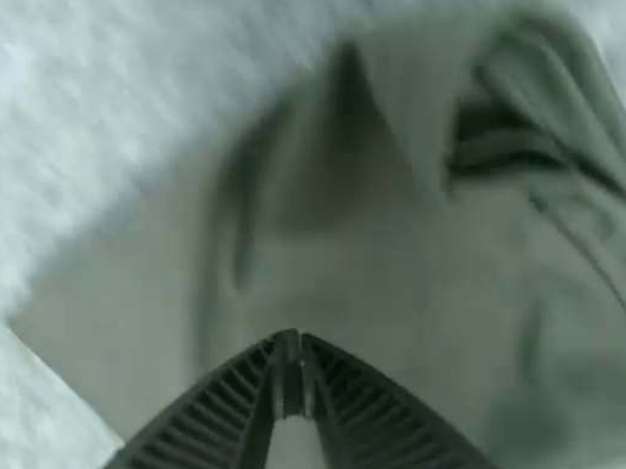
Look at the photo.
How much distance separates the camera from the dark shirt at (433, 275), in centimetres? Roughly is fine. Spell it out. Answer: Sixteen centimetres.
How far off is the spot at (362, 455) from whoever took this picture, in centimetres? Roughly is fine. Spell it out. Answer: Nine centimetres.
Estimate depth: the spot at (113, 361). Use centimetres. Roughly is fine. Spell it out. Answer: Seventeen centimetres.
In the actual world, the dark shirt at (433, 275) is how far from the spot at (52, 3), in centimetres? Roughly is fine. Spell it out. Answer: Thirteen centimetres.
